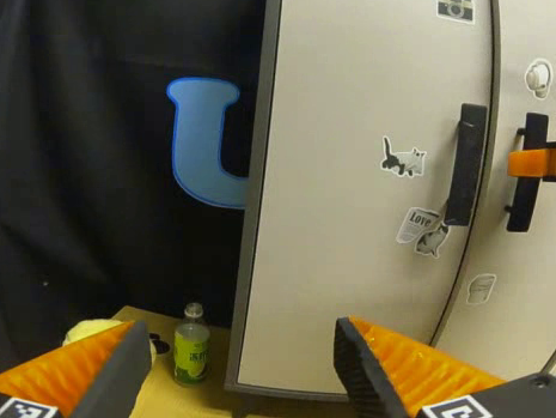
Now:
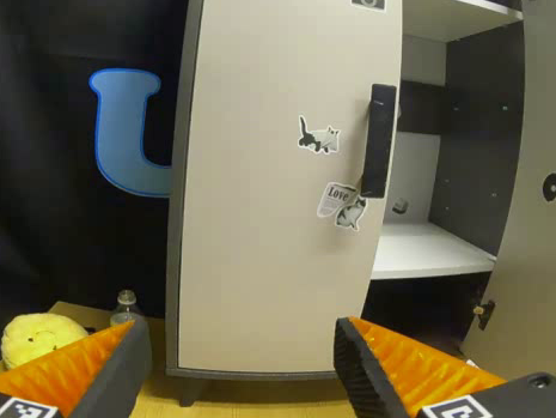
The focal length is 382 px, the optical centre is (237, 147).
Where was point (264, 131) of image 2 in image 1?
[344, 149]
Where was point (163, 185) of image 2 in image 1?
[239, 196]
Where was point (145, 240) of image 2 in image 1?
[222, 251]
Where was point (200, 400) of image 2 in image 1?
[253, 414]
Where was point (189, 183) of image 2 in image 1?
[264, 197]
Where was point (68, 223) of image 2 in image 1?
[143, 231]
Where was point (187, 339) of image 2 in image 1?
[247, 354]
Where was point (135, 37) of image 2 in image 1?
[214, 46]
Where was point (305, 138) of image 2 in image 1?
[389, 160]
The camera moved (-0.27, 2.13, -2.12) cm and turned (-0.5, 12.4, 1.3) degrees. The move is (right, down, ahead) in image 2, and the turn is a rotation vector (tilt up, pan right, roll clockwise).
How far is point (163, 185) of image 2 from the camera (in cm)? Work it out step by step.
Same point in image 1: (239, 196)
Lens distortion: too large to triangulate
Depth ≈ 82.1 cm
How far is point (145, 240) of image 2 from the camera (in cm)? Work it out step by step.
Same point in image 1: (222, 251)
Lens distortion: too large to triangulate
Depth ≈ 83.4 cm
